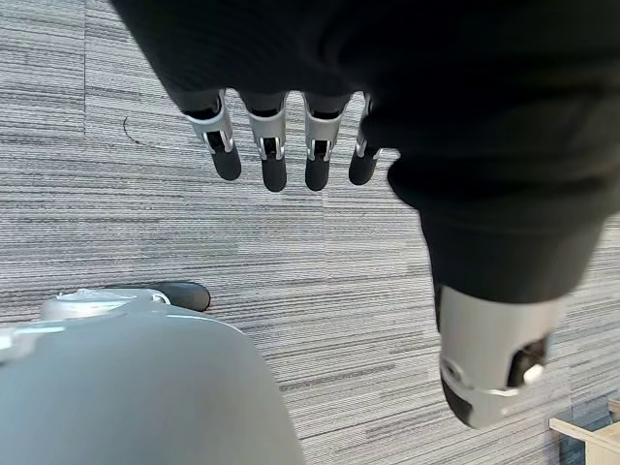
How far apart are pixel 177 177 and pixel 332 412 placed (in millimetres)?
562

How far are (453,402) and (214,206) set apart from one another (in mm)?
551

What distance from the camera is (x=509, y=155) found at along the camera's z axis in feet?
0.174

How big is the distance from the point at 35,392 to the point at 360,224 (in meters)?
0.632

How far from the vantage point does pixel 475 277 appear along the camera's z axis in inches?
2.69

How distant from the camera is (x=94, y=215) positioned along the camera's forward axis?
51.4 centimetres

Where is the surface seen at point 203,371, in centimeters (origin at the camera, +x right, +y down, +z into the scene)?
(-4.4, 4.7, 11.8)

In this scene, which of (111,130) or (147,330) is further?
(111,130)

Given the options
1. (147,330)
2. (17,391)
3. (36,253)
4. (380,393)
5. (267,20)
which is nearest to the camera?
(267,20)

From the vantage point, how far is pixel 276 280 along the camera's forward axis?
615 millimetres

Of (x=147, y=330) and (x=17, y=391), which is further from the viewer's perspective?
(x=147, y=330)

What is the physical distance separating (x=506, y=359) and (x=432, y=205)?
4.8 centimetres

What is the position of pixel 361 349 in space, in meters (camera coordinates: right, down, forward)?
(0.099, 0.220, 0.669)

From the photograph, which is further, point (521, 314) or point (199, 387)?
point (199, 387)

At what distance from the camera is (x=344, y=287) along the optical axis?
66.4cm

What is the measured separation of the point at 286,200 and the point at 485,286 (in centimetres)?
57.9

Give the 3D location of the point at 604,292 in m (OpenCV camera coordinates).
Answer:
(0.929, 0.137, 0.979)

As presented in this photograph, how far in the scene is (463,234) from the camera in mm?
64

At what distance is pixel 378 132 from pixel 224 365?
0.358 ft

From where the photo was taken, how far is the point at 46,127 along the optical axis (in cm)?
49.3

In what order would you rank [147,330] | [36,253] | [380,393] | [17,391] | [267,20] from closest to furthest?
[267,20], [17,391], [147,330], [36,253], [380,393]

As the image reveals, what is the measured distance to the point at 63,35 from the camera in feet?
1.642

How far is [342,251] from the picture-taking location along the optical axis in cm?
66.6
